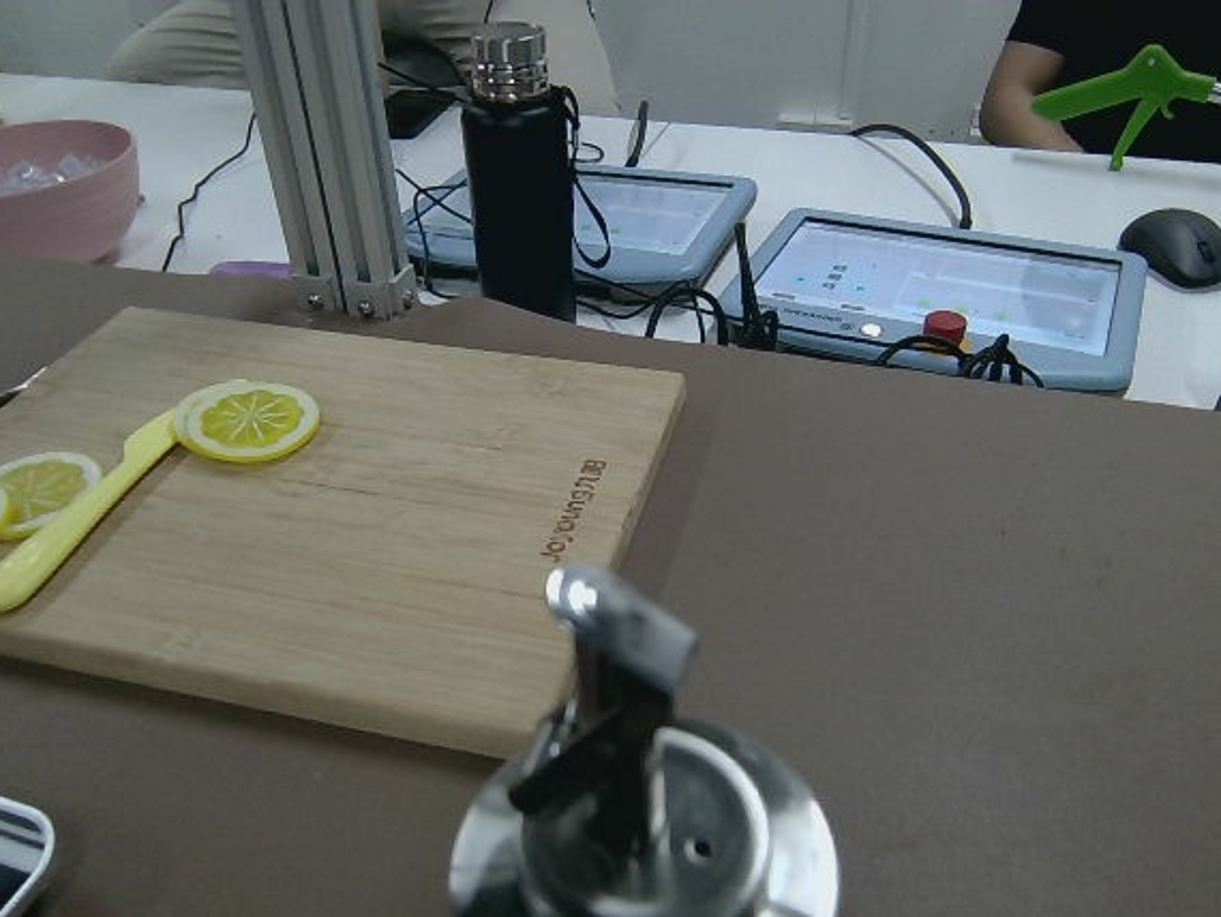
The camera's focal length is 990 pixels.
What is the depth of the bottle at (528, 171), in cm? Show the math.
Real size ≈ 6.9 cm
Endpoints: (467, 176), (570, 168)
Apparent size = √((570 - 467)² + (176 - 168)²) = 103 px
Depth = focal length · real size / apparent size = 990 · 6.9 / 103 = 66.3 cm
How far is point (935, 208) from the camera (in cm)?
94.9
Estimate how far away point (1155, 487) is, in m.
0.450
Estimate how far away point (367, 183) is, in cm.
53.2
